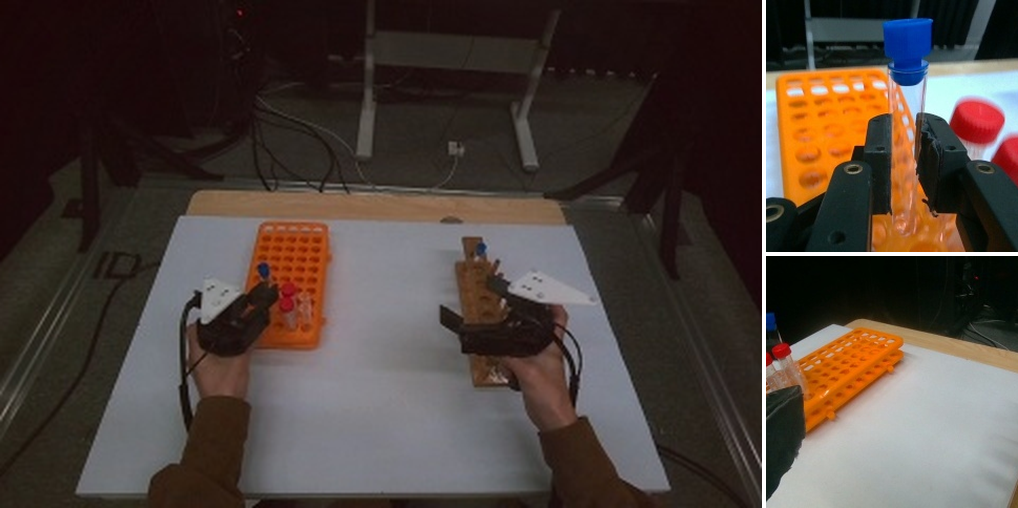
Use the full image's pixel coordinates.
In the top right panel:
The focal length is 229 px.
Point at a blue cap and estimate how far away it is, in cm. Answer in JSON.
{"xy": [908, 49], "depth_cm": 6.4}
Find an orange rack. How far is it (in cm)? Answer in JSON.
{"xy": [818, 121], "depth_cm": 19.4}
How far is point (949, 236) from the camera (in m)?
0.111
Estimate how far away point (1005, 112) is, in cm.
34.0
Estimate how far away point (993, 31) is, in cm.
134.9
